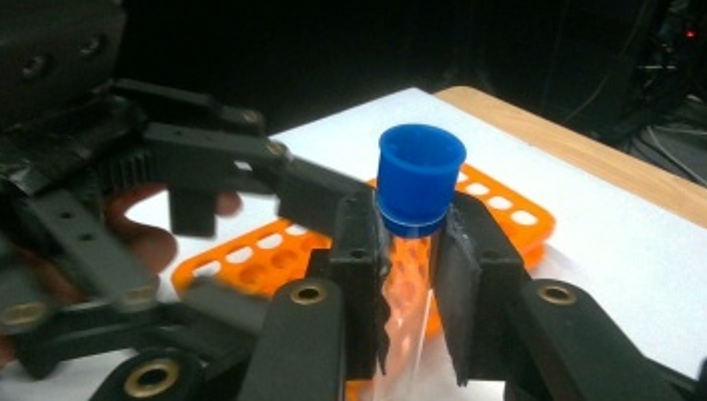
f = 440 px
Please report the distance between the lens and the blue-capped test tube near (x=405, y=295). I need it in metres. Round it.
About 0.09 m.
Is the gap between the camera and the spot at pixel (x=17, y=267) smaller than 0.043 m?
no
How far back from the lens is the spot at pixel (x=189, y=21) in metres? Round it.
It's 0.97 m away.
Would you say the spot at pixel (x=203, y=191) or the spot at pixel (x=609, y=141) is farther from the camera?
The farther one is the spot at pixel (x=609, y=141).
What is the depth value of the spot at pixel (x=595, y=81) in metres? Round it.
The camera is 1.38 m from the spot at pixel (x=595, y=81).
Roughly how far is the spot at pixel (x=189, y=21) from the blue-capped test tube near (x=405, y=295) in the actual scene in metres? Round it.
That's roughly 1.04 m.
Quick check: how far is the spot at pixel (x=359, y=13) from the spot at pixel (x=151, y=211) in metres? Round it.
About 1.08 m.
